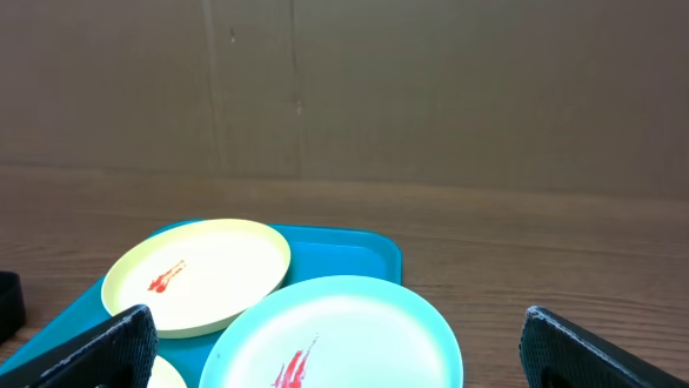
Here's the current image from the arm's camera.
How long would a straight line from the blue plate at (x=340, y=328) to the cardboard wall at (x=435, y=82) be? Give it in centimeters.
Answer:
38.6
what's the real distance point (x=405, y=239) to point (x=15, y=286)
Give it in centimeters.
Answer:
40.3
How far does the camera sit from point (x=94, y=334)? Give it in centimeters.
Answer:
7.4
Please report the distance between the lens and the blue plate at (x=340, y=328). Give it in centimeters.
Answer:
33.3
